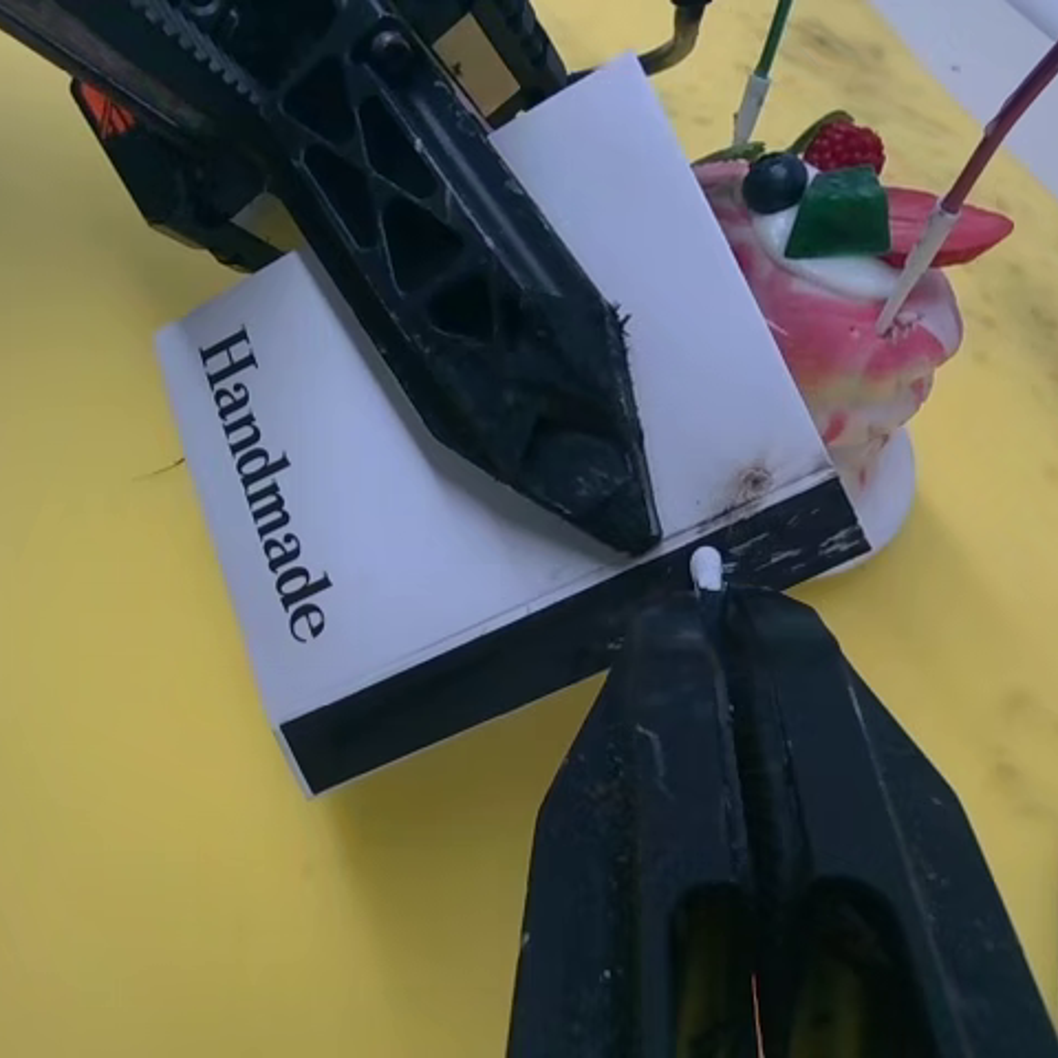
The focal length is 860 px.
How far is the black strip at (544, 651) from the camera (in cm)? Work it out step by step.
Real span ≈ 8.4 cm
Opposite edges: (298, 762), (853, 513)
Span in pixels = sqrt((853 - 298)^2 + (762 - 513)^2) = 608 px
Distance = focal length * real span / span in pixels = 860 * 8.4 / 608 = 11.9 cm
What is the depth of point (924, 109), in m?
0.481
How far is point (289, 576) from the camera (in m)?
0.124
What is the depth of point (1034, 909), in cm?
20.0
